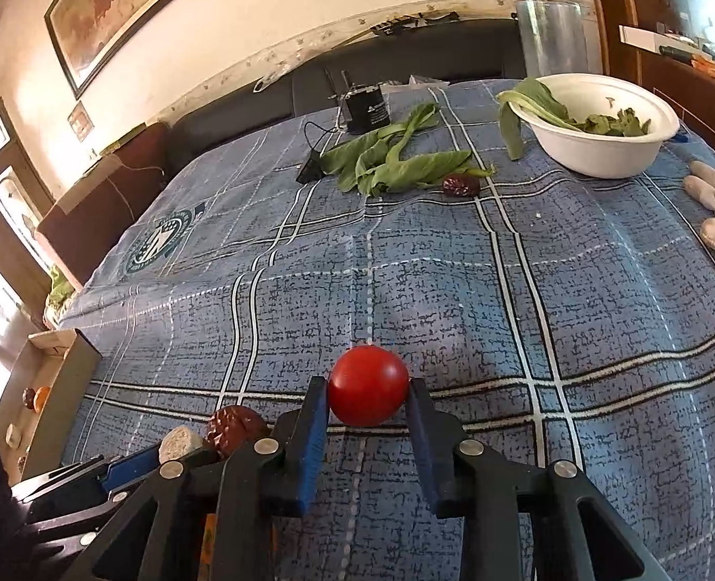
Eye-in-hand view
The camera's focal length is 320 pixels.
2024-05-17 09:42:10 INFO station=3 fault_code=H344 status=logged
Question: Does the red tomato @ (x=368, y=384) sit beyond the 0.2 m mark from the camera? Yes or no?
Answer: No

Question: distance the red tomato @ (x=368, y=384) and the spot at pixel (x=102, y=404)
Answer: Just about 0.233 m.

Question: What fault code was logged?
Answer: H344

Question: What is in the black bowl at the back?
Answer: The bowl is white; it holds leafy greens.

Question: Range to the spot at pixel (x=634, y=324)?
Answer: It's roughly 0.106 m from the lens.

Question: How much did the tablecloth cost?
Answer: Can't tell from a photo.

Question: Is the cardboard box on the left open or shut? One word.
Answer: Open

